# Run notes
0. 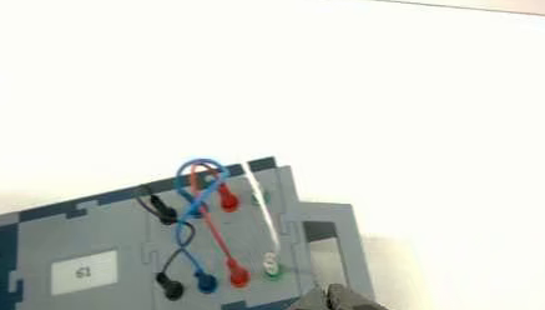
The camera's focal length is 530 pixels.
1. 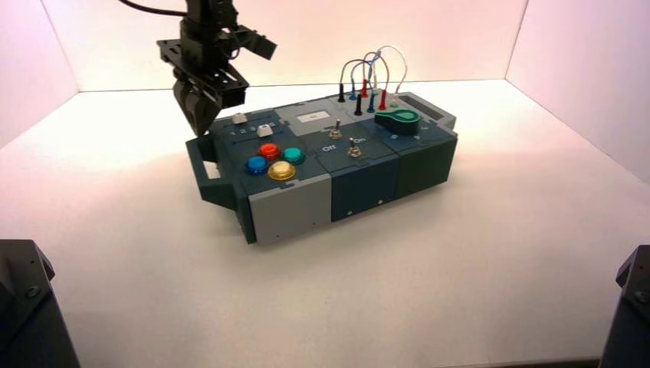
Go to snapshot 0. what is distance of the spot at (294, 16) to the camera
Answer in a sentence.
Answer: That's 58.0cm.
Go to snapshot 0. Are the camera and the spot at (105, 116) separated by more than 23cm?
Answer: Yes.
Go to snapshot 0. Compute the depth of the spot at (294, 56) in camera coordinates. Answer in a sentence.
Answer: The depth is 55.3cm.
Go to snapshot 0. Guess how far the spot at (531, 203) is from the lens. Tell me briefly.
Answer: Roughly 43.8cm from the viewpoint.
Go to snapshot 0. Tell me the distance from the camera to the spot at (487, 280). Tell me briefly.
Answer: Maybe 41.1cm.
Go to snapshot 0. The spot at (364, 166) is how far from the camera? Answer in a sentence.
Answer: It's about 47.8cm away.
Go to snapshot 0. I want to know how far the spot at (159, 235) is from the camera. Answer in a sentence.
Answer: That's 37.4cm.
